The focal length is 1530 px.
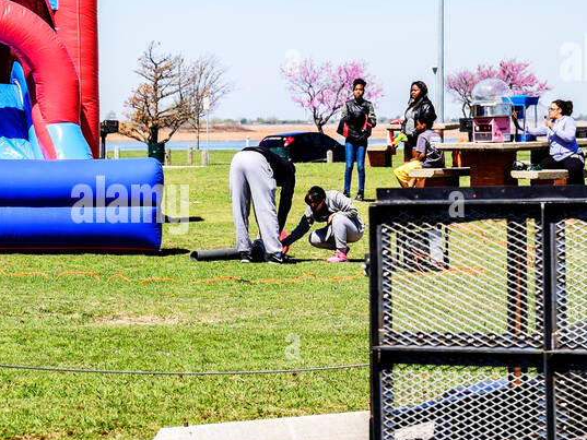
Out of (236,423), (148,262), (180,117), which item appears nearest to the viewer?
(236,423)

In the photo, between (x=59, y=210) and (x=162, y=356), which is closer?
(x=162, y=356)

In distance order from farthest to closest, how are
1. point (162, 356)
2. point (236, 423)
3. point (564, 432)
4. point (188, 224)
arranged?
point (188, 224)
point (162, 356)
point (236, 423)
point (564, 432)

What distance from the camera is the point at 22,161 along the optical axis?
58.5 feet

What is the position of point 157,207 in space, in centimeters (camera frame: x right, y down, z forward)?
(-162, -15, 1832)

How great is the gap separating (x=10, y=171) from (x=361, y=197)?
875 centimetres

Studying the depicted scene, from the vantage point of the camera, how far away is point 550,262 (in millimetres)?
6274

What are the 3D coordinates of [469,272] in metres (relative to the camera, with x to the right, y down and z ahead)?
(0.73, 0.22, 6.47)

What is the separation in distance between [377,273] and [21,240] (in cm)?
1190

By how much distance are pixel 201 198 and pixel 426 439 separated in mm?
21495

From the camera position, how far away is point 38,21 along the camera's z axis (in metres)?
21.0

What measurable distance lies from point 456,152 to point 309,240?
8.97 feet

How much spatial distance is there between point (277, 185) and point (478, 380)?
1215 centimetres

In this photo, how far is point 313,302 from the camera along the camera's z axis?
589 inches

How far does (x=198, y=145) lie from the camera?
64783mm

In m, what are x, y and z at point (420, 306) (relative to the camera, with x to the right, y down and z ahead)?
(0.52, 0.36, 6.46)

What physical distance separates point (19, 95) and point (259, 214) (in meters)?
5.72

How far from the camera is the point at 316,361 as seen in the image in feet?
38.6

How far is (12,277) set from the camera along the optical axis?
16.0 metres

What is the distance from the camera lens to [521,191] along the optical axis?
6417mm

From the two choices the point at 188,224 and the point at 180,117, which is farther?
the point at 180,117

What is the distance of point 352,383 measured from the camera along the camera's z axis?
11.1 meters

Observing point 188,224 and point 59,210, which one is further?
point 188,224
